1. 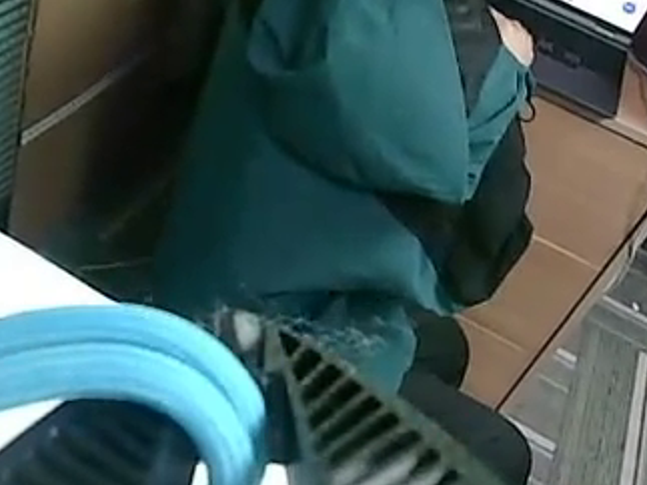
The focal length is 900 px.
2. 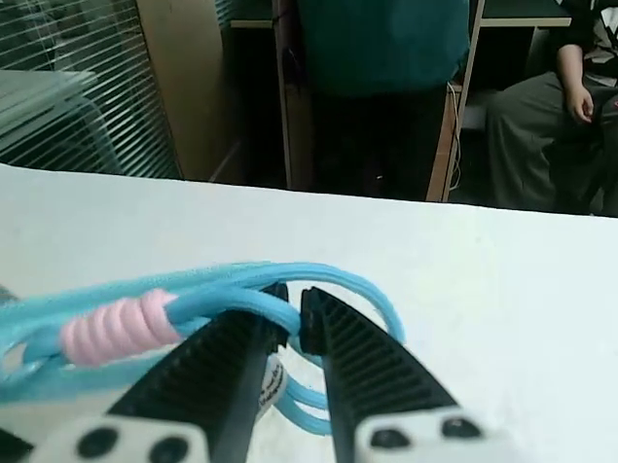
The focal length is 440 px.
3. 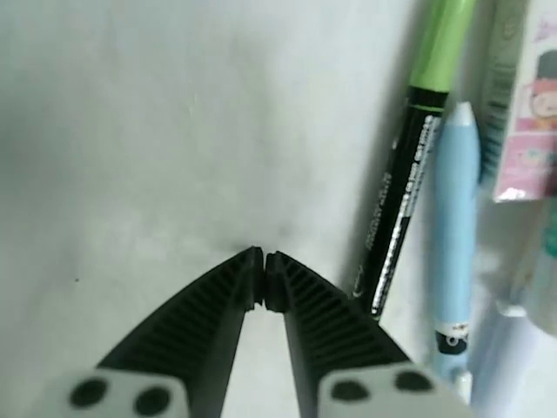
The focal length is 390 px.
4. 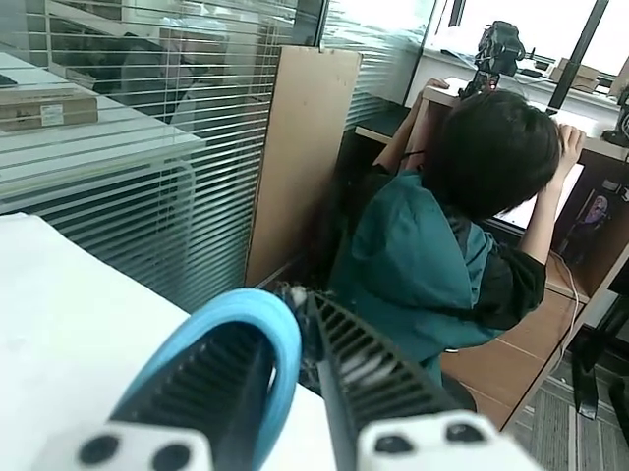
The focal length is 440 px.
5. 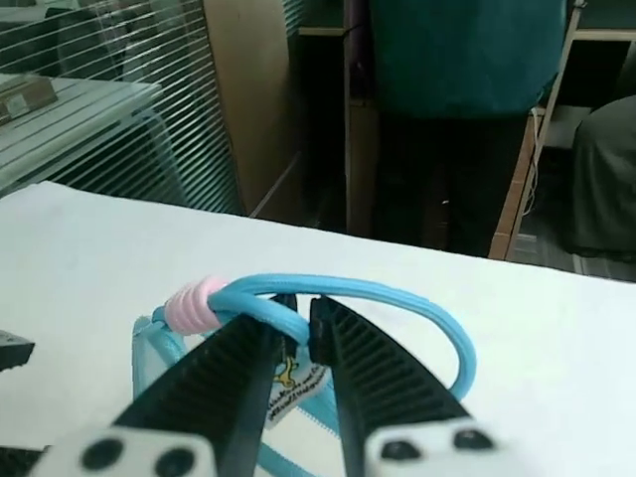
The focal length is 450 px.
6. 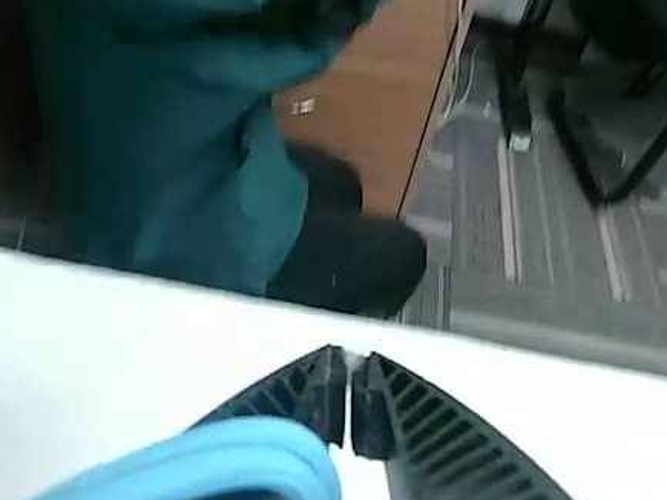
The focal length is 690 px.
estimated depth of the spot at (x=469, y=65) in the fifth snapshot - 2.8 ft
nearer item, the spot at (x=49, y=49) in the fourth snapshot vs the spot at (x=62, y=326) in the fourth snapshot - the spot at (x=62, y=326) in the fourth snapshot
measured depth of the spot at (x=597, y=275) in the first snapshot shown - 4.8 ft
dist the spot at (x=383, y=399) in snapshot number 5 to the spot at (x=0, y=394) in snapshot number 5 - 1.5 ft
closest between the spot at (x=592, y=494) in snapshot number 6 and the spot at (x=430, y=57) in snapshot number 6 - the spot at (x=592, y=494) in snapshot number 6
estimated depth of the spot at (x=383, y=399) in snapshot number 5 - 0.3 ft
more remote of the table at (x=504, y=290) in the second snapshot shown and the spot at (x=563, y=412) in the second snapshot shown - the table at (x=504, y=290) in the second snapshot shown
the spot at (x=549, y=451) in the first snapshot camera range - 5.8 ft
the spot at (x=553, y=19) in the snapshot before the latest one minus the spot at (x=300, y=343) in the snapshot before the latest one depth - 2.3 ft
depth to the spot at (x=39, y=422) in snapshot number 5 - 1.3 ft
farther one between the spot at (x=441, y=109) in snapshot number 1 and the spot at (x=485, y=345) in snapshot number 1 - the spot at (x=485, y=345) in snapshot number 1
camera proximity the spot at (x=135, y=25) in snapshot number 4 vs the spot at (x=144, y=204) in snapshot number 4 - the spot at (x=135, y=25) in snapshot number 4
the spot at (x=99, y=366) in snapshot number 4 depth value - 1.5 ft
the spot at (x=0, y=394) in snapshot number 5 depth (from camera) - 1.4 ft
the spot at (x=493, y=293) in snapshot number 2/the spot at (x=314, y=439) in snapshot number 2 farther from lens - the spot at (x=493, y=293) in snapshot number 2
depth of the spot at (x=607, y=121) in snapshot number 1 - 4.3 ft
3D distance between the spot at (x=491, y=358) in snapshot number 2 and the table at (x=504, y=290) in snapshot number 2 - 0.3 ft
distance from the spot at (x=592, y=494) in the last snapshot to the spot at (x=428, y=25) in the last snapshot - 3.3 ft
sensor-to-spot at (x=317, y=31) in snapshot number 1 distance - 2.9 ft
